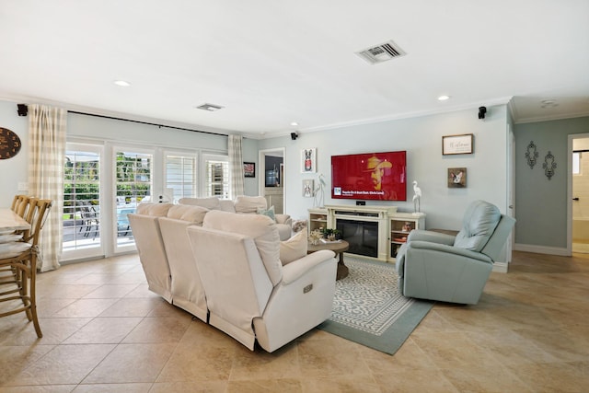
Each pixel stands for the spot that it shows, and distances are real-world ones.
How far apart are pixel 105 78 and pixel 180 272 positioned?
7.79 feet

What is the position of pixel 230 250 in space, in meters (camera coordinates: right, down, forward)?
(-0.43, 0.36, 2.00)

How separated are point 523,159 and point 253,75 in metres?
5.17

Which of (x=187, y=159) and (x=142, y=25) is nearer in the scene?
(x=142, y=25)

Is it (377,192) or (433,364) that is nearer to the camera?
(433,364)

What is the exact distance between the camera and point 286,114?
5.13 meters

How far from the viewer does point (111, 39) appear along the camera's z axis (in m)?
2.45

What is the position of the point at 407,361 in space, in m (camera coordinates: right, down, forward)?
(0.79, 1.15, 2.09)

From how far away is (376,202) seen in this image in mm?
5410

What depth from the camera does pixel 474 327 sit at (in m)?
2.59

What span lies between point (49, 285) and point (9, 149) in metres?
2.02

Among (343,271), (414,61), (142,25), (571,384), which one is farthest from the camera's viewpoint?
(343,271)

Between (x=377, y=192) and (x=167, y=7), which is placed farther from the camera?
(x=377, y=192)

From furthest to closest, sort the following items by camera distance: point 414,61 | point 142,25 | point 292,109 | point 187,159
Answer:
point 187,159 → point 292,109 → point 414,61 → point 142,25

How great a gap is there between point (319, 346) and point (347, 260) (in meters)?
2.70

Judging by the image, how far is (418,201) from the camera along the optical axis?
16.2 ft

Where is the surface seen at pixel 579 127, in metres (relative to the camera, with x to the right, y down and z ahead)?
(4.79, -1.16, 5.03)

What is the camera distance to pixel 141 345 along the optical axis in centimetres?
229

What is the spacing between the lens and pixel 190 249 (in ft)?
8.21

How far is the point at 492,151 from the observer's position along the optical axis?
14.1ft

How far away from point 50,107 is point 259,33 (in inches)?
150

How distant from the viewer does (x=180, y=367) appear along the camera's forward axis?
6.61 feet

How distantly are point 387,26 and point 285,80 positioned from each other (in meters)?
1.41
